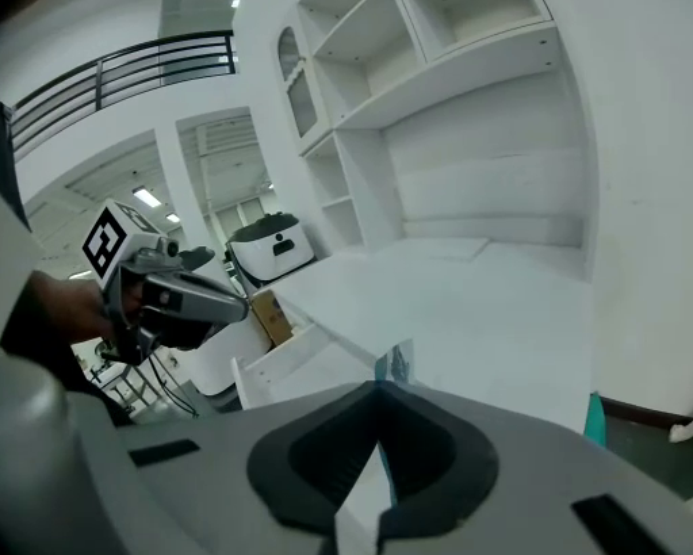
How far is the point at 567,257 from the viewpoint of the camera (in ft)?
1.130

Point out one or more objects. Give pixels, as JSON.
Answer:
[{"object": "packet", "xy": [390, 367]}]

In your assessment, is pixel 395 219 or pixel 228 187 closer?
pixel 395 219

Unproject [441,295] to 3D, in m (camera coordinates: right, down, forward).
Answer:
(0.206, 0.040, 0.411)

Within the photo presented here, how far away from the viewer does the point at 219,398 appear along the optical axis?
47.52 inches

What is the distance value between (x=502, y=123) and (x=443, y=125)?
20.5cm

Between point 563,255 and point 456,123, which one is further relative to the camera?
point 456,123

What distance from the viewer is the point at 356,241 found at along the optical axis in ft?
3.513

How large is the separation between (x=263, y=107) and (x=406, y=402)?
227.0 centimetres

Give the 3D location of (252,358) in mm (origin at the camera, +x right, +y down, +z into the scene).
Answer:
(-656, 544, 1319)

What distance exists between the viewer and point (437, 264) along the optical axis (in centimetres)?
55.5

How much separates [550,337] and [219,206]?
5.201 m

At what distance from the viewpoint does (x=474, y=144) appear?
507 mm

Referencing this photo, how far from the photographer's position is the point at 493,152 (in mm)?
472

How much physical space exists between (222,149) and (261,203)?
5.981ft

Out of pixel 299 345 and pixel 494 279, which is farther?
pixel 299 345

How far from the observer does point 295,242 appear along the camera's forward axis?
4.977ft

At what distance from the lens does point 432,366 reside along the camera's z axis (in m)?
0.264
